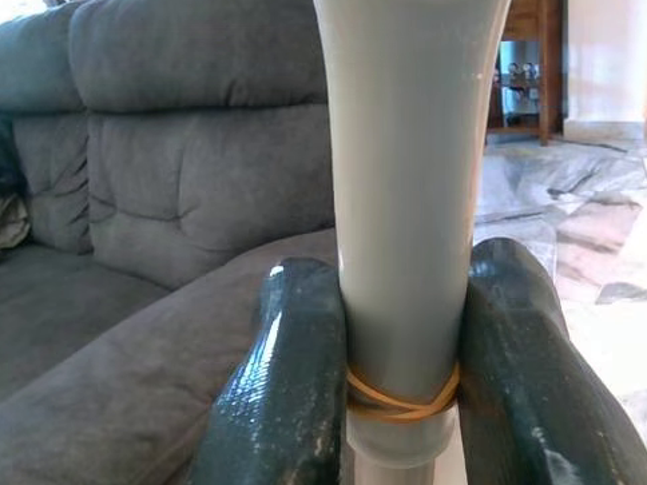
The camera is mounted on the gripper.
(1) Please determine whether point (309, 219) is closer to the camera than point (16, 215). True or false?
Solution: True
(2) Camera-to-point (360, 317) range? Report lengths in mm.
Solution: 83 mm
(3) What is the Euclidean distance between point (378, 135) and point (453, 46)? Report lengths in mm.
Solution: 14 mm
(4) At what distance from the camera does point (378, 135) appear? Report lengths in mm.
Solution: 68 mm
